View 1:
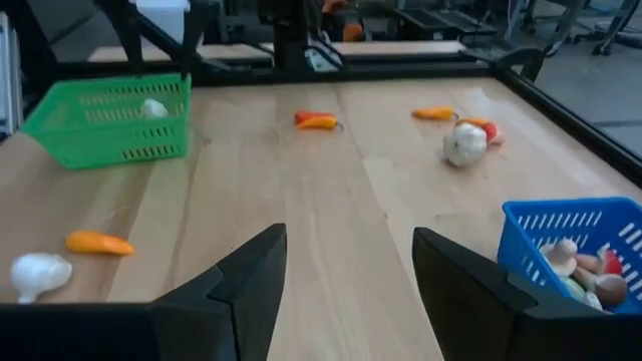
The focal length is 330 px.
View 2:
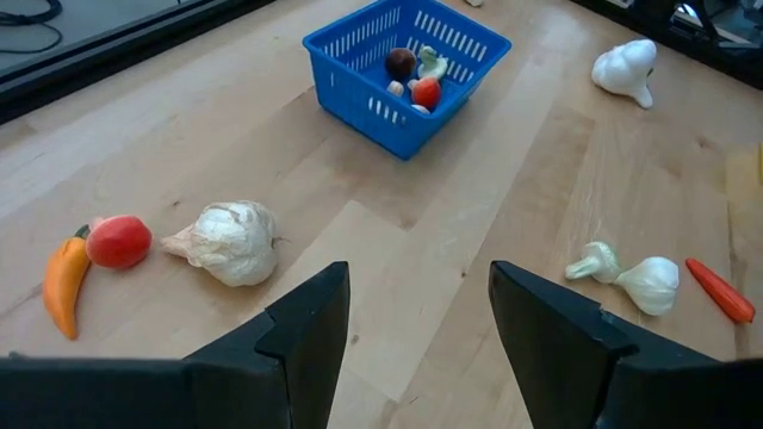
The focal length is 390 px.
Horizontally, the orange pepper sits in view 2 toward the left.
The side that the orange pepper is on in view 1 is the left.
